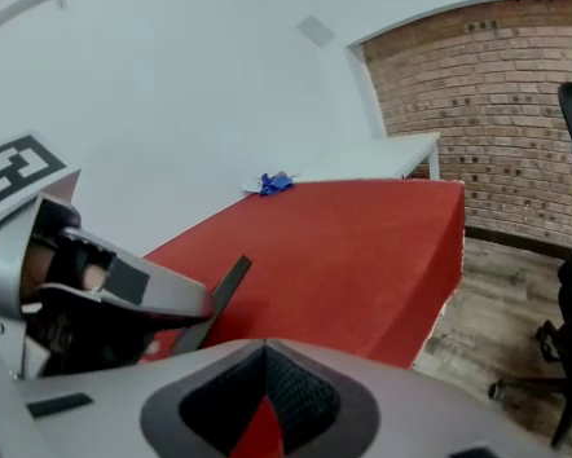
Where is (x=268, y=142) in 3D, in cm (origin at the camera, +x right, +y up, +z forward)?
(-8.2, 43.7, 95.2)

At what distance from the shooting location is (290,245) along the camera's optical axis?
1.232 ft

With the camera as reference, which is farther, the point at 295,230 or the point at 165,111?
the point at 165,111

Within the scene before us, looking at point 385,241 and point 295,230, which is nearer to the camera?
point 385,241

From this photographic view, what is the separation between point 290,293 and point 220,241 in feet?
1.069

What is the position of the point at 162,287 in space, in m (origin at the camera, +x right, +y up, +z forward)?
(-0.074, -0.035, 0.100)

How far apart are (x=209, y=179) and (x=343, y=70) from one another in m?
1.160

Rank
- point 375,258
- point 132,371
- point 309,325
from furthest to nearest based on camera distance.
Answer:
1. point 375,258
2. point 309,325
3. point 132,371

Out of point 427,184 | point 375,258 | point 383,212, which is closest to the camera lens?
point 375,258

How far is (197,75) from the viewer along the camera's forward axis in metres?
0.696

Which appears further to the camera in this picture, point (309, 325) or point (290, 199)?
point (290, 199)

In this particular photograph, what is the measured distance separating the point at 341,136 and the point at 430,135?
0.552 metres

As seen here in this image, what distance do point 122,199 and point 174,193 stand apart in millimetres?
208

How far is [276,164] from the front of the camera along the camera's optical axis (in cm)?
99.3

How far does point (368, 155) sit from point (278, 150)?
43.9 cm

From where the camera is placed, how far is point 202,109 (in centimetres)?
73.8

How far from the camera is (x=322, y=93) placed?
1.133 meters

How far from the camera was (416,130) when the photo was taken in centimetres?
118.9

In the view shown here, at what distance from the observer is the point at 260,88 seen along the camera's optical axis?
2.902 feet

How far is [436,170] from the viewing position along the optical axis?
1.048m

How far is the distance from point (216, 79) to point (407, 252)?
997mm

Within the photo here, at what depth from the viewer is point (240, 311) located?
0.835ft

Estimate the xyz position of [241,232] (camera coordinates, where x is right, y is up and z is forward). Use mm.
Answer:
(-123, -8, 529)
